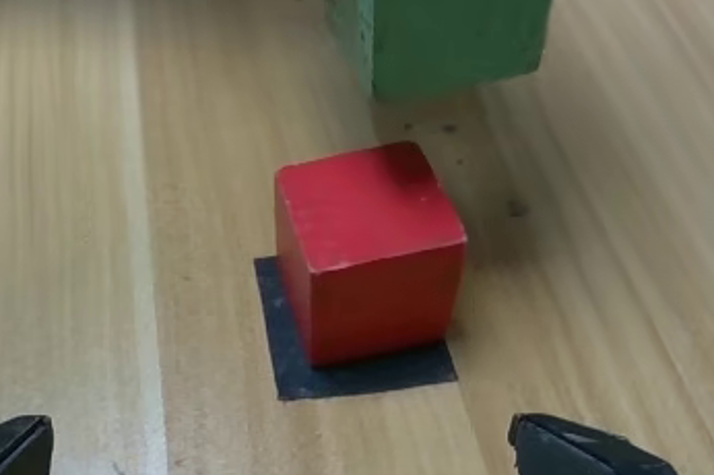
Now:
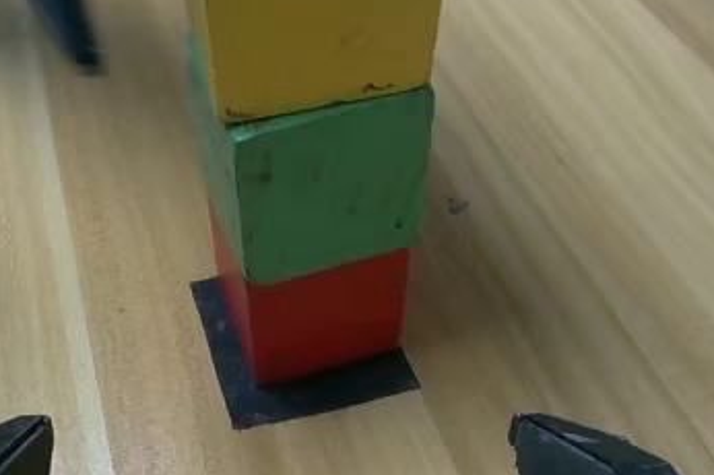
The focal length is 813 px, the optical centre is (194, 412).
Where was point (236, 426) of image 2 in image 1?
[281, 397]
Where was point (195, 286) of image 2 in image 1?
[257, 262]
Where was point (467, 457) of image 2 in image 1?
[494, 450]
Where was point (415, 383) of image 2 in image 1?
[454, 375]
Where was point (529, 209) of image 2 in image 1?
[589, 218]
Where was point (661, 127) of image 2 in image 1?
out of view
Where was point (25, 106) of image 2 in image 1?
[116, 72]
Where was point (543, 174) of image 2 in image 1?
[609, 185]
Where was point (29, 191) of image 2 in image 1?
[112, 155]
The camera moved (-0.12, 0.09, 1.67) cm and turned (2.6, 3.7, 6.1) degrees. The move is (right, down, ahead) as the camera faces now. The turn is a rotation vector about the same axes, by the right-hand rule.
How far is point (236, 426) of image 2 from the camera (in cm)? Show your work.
Same point in image 1: (281, 397)
Lens distortion: small
Corrected for the turn = (281, 397) rotated by (-2.6, -3.7, -6.1) degrees = (228, 427)
Shift in x = 228 − 236 = -8 px, too small to triangulate
Estimated depth ≈ 20.8 cm
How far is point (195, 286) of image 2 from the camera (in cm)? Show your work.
Same point in image 1: (257, 262)
Lens distortion: small
Corrected for the turn = (257, 262) rotated by (-2.6, -3.7, -6.1) degrees = (190, 297)
Shift in y = 297 − 286 = 11 px
Pixels from centre = 297 − 412 = -115 px
Depth = (focal length × move down − pixels from centre × move ahead) / shift = (813 × 0.09 − (-115) × 1.67) / 11 = (73.17 − (-192.05)) / 11 = 265.22 / 11 = 24.1 cm
